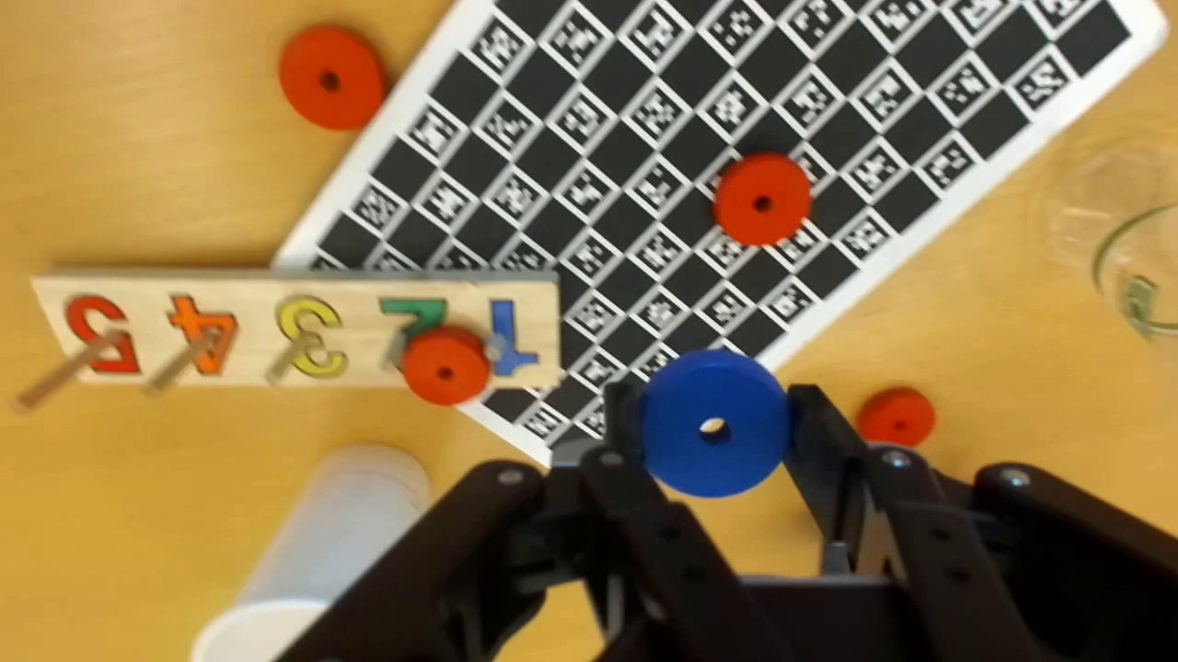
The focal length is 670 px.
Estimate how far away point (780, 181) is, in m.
0.257
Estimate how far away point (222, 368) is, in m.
0.294
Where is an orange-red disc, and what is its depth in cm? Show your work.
Location: (444, 361)
Edge pixels: (405, 379), (484, 353)
Apparent size = sqrt((484 - 405)^2 + (379 - 353)^2) = 83 px
Physical size ≈ 3.5 cm
Depth = focal length * physical size / apparent size = 670 * 3.5 / 83 = 28.3 cm
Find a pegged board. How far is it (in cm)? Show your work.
Location: (263, 306)
Edge pixels: (51, 327), (557, 330)
Apparent size = sqrt((557 - 51)^2 + (330 - 327)^2) = 506 px
Physical size ≈ 21.4 cm
Depth = focal length * physical size / apparent size = 670 * 21.4 / 506 = 28.3 cm
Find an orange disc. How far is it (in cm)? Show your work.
Location: (329, 70)
Edge pixels: (299, 112), (366, 44)
Apparent size = sqrt((366 - 299)^2 + (112 - 44)^2) = 95 px
Physical size ≈ 3.6 cm
Depth = focal length * physical size / apparent size = 670 * 3.6 / 95 = 25.4 cm
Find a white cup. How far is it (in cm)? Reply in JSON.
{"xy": [362, 504], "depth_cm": 31.2}
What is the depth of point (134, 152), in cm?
26.1
